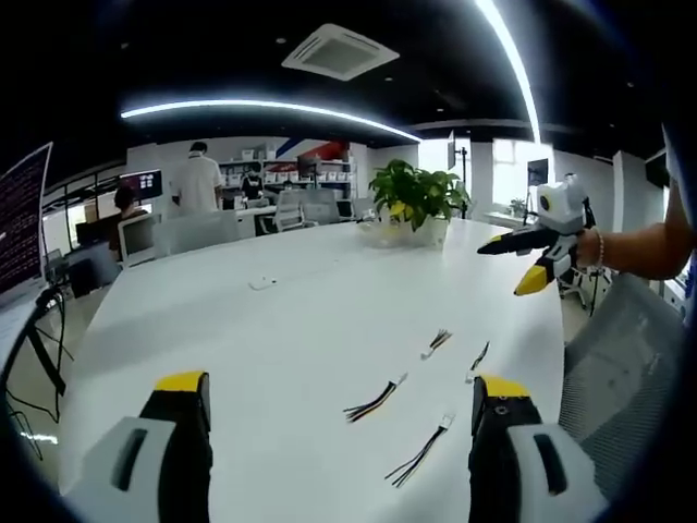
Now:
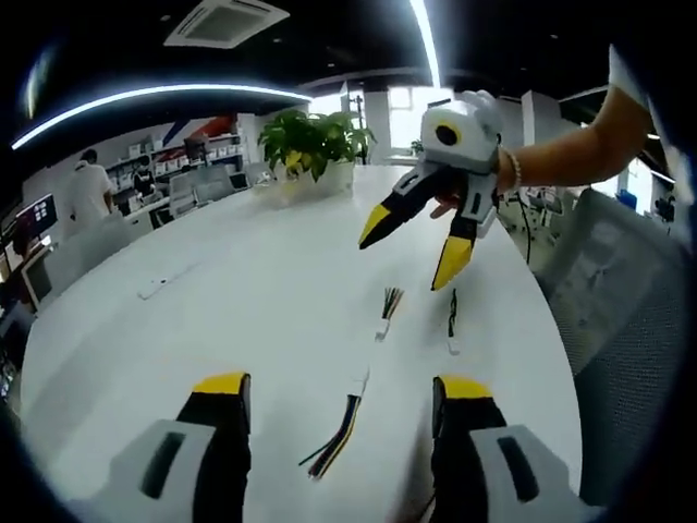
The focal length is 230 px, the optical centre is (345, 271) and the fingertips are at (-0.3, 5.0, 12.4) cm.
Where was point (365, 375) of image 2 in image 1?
[403, 374]
